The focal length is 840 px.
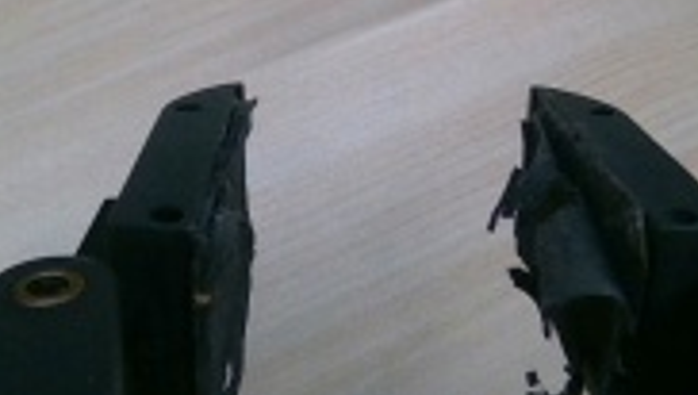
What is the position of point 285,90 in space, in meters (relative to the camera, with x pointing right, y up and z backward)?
(-0.014, 0.023, -0.176)

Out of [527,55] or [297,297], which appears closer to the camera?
[297,297]

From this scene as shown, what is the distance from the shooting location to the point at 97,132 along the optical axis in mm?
164

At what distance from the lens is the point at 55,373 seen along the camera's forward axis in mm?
61

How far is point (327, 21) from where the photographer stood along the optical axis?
0.613 ft

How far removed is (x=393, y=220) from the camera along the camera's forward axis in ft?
0.543

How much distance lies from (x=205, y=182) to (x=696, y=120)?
0.142m

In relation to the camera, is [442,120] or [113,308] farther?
[442,120]

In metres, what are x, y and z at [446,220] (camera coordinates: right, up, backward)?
(0.019, -0.004, -0.168)

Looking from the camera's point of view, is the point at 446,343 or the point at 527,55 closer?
the point at 446,343

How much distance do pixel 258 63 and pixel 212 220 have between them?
0.103m

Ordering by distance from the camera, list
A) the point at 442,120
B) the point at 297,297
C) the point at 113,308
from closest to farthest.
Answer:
the point at 113,308 < the point at 297,297 < the point at 442,120

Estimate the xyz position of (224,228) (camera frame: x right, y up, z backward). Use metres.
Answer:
(-0.013, -0.003, -0.085)

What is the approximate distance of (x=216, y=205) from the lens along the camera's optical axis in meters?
0.084

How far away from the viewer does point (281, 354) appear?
15.0cm

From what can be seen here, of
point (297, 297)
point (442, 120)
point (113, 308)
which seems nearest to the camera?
point (113, 308)

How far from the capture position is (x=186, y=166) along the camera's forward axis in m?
0.084

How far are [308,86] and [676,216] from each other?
0.110 m

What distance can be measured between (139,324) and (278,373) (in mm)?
75

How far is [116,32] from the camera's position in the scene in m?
0.176

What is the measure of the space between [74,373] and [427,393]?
0.320 feet

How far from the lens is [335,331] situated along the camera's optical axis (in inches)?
6.03

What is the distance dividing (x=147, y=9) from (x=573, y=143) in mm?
117
